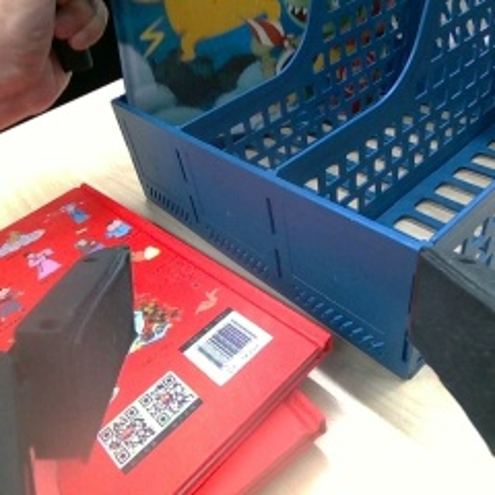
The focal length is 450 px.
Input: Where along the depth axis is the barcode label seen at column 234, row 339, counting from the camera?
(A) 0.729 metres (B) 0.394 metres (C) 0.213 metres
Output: (C)
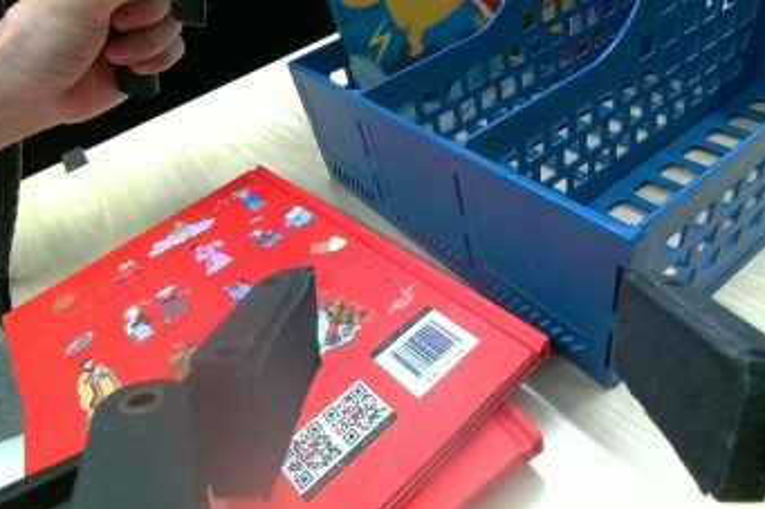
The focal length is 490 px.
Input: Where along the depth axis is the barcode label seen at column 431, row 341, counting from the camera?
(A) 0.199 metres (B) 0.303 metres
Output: (A)
